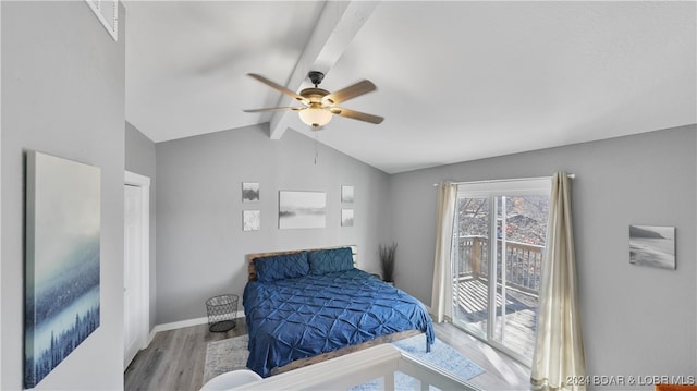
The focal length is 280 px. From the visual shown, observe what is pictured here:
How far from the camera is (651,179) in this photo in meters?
2.02

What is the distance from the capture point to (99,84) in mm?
1174

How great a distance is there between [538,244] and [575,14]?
2.24 metres

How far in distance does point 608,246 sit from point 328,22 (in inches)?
108

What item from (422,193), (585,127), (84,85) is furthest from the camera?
(422,193)

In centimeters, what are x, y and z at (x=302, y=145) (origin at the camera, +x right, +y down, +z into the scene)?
(-75, -81, 446)

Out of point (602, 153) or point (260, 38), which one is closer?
point (260, 38)

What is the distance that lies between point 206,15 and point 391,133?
2249mm

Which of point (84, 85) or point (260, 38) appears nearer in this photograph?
point (84, 85)

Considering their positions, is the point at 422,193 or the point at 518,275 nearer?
the point at 518,275

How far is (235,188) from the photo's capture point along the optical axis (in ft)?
13.1

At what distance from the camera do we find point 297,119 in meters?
3.80

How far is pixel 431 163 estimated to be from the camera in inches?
160

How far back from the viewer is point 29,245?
0.73 meters

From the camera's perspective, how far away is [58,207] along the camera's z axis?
0.83 metres

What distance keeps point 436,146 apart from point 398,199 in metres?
1.76

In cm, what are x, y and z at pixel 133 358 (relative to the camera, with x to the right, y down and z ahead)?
(-229, 174, 293)

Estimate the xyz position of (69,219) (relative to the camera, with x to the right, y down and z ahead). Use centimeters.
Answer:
(-91, 8, 89)

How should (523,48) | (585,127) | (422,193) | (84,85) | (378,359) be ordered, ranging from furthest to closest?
(422,193) → (585,127) → (523,48) → (84,85) → (378,359)

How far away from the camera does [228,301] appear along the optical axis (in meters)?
3.87

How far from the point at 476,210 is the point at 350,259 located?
2.07 metres

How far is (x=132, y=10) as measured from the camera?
1403 mm

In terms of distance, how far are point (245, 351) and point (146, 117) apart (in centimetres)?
267
